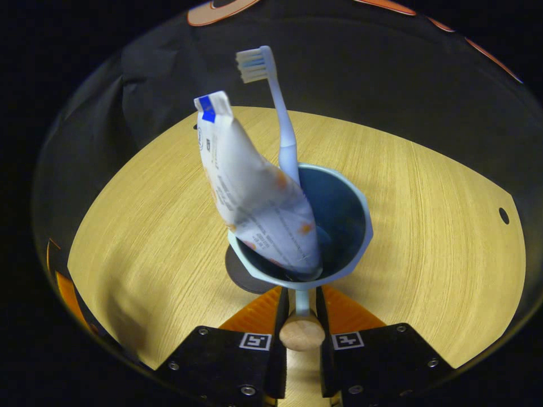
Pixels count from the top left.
Judging by eye, pixel (241, 277) is 181 mm from the camera.
The scene depth at pixel (244, 87) is 363 mm.
Looking through the camera, pixel (212, 236) is about 223 mm away.
When pixel (426, 113) and pixel (376, 126) are compared by distance to the camera, the closer is pixel (426, 113).
The distance from the camera to pixel (389, 146) is 287 mm.
